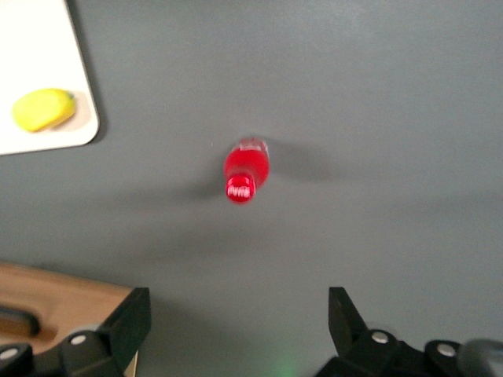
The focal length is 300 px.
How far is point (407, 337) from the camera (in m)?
0.53
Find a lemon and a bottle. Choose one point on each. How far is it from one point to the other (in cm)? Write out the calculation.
Lemon: pixel (43, 110), depth ≈ 39.3 cm
Bottle: pixel (245, 170), depth ≈ 29.0 cm
Difference across the image ≈ 28.2 cm
Depth difference = 39.3 - 29.0 = 10.3 cm
Distance = √(difference across the image² + depth difference²) = √(28.2² + 10.3²) = 30.0 cm
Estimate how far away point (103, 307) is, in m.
0.48
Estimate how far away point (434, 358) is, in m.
0.09
